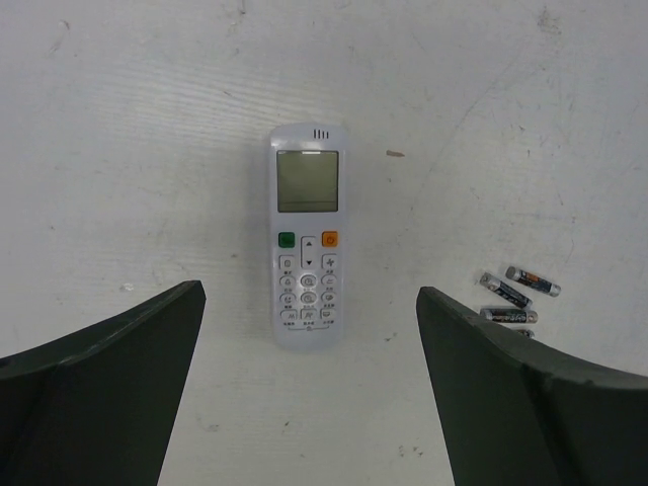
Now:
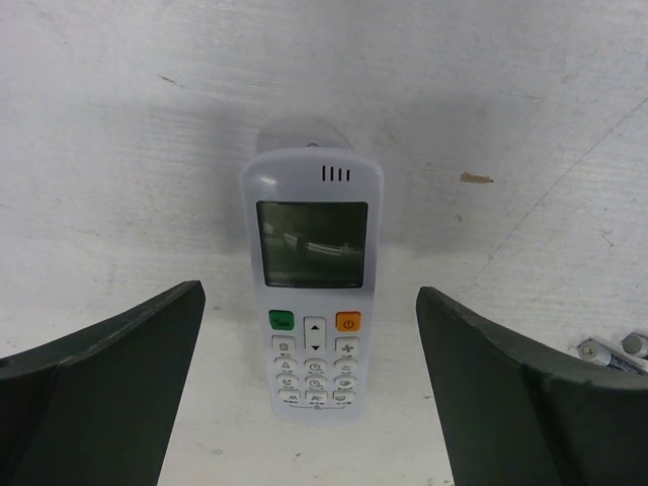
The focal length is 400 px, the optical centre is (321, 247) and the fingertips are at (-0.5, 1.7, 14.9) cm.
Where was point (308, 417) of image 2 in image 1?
[301, 342]
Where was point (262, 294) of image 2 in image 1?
[275, 219]
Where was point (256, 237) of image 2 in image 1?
[274, 176]
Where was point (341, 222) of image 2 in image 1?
[324, 165]
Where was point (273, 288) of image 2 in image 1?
[283, 213]
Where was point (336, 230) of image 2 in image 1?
[321, 170]
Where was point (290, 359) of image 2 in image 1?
[290, 277]
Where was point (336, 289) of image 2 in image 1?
[322, 212]
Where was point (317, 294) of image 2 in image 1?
[310, 217]
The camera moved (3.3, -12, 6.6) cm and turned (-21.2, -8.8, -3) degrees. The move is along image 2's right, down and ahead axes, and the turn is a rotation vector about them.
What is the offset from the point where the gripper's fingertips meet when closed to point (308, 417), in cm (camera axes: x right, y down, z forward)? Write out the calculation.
In image 1: (301, 342)
Lens distortion: small
With the camera's turn undone = (301, 342) rotated by (21.2, 8.8, 3) degrees = (362, 192)
Disparity in y = 192 − 417 = -225 px
Pixels from centre = 192 − 247 = -55 px
Depth = (focal length × move down − pixels from centre × move ahead) / disparity = (400 × (-12) − (-55) × 6.6) / (-225) = (-4800 − (-363)) / (-225) = -4437 / (-225) = 19.7 cm
Right of the camera = (x − centre x) × depth / focal length = (308 − 321) × 19.7 / 400 = -0.6 cm
Down from the camera = (y − centre y) × depth / focal length = (417 − 247) × 19.7 / 400 = 8.4 cm
Offset = (right, down, depth) − fingertips = (-0.6, 8.4, 19.7) − (-0.5, 1.7, 14.9) = (-0.1, 6.7, 4.8) cm
If I closed now, would that point be between the fingertips? no
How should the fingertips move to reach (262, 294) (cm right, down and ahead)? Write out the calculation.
In image 1: (275, 219)
Lens distortion: small
With the camera's turn undone = (275, 219) rotated by (21.2, 8.8, 3) degrees = (342, 58)
Disparity in y = 58 − 294 = -236 px
Pixels from centre = 58 − 247 = -189 px
Depth = (focal length × move down − pixels from centre × move ahead) / disparity = (400 × (-12) − (-189) × 6.6) / (-236) = (-4800 − (-1247.4)) / (-236) = -3552.6 / (-236) = 15.1 cm
Right of the camera = (x − centre x) × depth / focal length = (262 − 321) × 15.1 / 400 = -2.2 cm
Down from the camera = (y − centre y) × depth / focal length = (294 − 247) × 15.1 / 400 = 1.8 cm
Offset = (right, down, depth) − fingertips = (-2.2, 1.8, 15.1) − (-0.5, 1.7, 14.9) = (-1.7, 0.1, 0.2) cm
If I closed now, would that point be between the fingertips? yes
